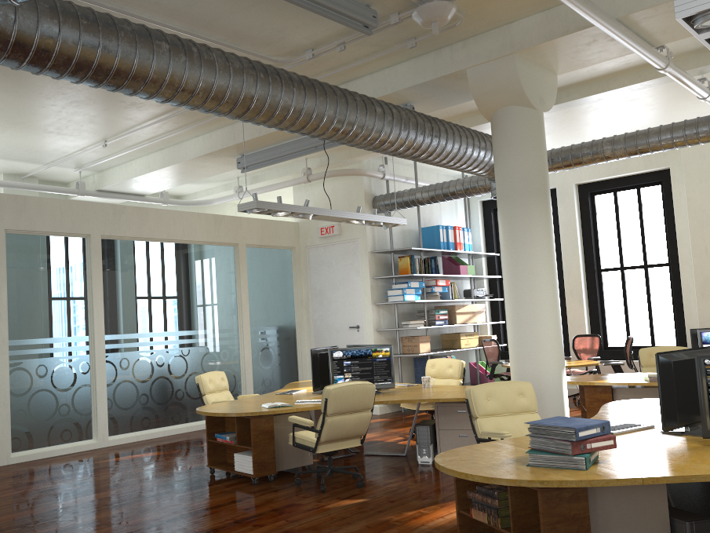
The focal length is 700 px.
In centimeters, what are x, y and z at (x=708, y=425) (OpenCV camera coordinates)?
(209, 95, 460)

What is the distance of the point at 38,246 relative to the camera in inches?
351

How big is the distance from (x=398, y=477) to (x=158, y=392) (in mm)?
4603

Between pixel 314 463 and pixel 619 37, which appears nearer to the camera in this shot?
pixel 619 37

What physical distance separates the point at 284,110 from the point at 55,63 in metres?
2.11

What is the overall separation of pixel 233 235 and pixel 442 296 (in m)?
4.14

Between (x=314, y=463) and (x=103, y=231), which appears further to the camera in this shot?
(x=103, y=231)

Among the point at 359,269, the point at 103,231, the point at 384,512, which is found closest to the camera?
the point at 384,512

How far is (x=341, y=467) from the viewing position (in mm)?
7010

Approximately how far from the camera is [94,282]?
31.1ft

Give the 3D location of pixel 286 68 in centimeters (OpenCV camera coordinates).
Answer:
(-75, -217, 764)

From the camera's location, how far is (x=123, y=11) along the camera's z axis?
19.2 ft

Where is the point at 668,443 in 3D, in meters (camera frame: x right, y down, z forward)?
(1.91, 1.10, 4.70)

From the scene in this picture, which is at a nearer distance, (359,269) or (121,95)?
(121,95)

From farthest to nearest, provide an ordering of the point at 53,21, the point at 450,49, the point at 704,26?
the point at 450,49 → the point at 53,21 → the point at 704,26

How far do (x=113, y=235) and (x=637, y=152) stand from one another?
7.03 metres

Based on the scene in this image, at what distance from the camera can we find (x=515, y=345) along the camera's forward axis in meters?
7.46

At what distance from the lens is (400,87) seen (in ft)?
26.2

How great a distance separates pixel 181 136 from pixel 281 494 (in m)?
5.69

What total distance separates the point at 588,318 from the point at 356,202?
500cm

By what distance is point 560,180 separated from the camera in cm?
1413

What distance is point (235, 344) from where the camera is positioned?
38.3ft

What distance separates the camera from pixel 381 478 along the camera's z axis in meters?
7.16
